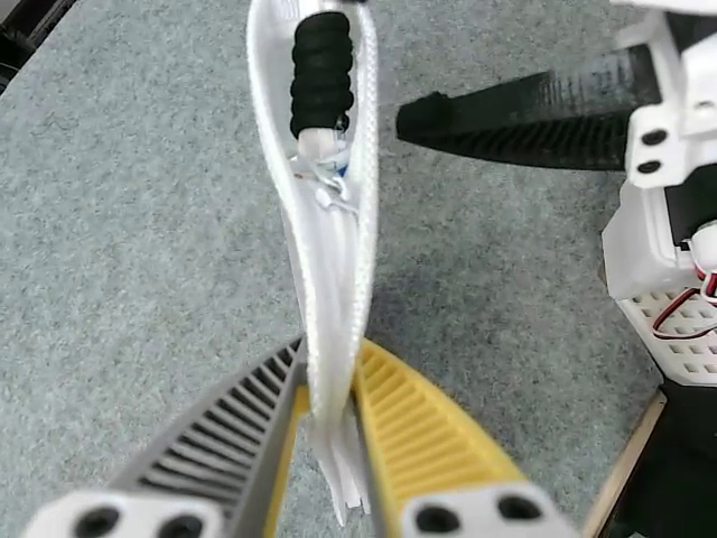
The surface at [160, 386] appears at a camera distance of 33.4 centimetres.
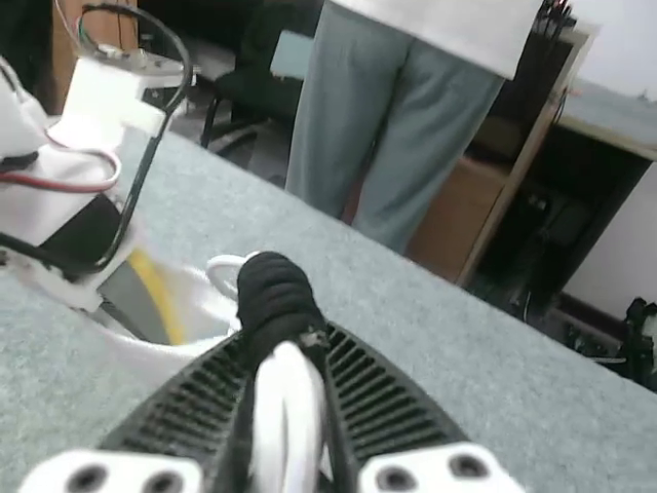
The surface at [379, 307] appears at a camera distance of 50.4 centimetres.
